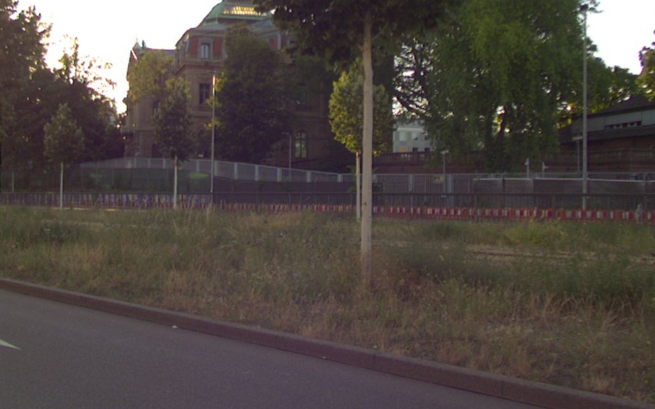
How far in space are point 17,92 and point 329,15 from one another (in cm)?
941

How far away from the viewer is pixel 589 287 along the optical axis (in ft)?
25.5

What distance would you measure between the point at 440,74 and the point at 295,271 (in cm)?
4609

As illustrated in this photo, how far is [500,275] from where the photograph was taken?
28.2 ft

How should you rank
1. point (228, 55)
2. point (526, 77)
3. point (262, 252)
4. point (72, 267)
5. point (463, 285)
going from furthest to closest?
point (228, 55) > point (526, 77) > point (262, 252) > point (72, 267) > point (463, 285)

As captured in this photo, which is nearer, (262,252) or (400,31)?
(400,31)

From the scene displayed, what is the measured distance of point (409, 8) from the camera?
816 cm

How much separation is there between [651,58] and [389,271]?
48.1 feet

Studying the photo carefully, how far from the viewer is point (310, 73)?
67.5 meters

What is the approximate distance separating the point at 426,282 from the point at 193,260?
3.95 m

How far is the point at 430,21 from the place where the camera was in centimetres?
835

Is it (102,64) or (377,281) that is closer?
(377,281)

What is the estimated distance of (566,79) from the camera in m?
50.2

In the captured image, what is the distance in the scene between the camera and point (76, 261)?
10599 millimetres

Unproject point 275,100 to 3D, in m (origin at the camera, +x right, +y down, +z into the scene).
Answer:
(-4.67, -8.91, 61.12)

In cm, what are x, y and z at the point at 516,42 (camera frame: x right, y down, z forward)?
(1166, -998, 4660)

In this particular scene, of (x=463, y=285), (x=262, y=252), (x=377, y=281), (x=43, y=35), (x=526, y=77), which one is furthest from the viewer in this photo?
(x=526, y=77)

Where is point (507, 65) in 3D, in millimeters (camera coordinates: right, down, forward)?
(11276, -8764, 47436)

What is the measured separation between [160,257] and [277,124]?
62.4 metres

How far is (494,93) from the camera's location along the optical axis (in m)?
55.8

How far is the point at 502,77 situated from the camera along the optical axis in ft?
156

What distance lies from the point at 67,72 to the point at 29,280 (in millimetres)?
62666

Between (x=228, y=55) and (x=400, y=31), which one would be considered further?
(x=228, y=55)
